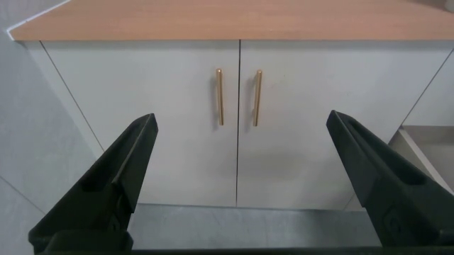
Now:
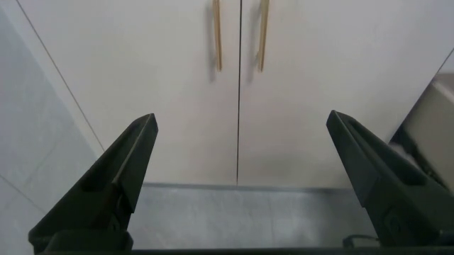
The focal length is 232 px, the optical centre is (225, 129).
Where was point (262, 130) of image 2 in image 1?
[257, 164]
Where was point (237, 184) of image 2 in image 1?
[236, 205]
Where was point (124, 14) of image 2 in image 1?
[143, 82]
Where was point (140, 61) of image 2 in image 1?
[154, 114]
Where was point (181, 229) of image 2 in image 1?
[186, 244]
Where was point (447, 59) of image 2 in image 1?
[408, 115]
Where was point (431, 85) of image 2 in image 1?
[399, 132]
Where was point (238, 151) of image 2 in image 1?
[237, 179]
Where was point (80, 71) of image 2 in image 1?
[103, 120]
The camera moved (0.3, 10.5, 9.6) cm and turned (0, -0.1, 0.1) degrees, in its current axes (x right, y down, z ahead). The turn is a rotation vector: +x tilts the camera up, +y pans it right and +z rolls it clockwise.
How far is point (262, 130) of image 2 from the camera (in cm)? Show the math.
Match in image 1: (257, 164)
Lens distortion: small
Corrected for the turn = (257, 164) rotated by (0, 0.1, -0.1) degrees = (257, 164)
Shift in y = 164 − 130 = 34 px
Pixels from centre = 164 − 129 = 35 px
Depth = (focal length × move down − pixels from centre × move ahead) ÷ shift = (232 × 10.5 − 35 × 9.6) ÷ 34 = (2436 − 336) ÷ 34 = 2100 ÷ 34 = 61.8 cm
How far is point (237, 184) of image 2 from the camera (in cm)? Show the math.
Match in image 1: (236, 205)
Lens distortion: small
Corrected for the turn = (236, 205) rotated by (0, 0.1, -0.1) degrees = (237, 205)
Shift in y = 205 − 184 = 21 px
Pixels from centre = 205 − 129 = 76 px
Depth = (focal length × move down − pixels from centre × move ahead) ÷ shift = (232 × 10.5 − 76 × 9.6) ÷ 21 = (2436 − 729.6) ÷ 21 = 1706.4 ÷ 21 = 81.3 cm
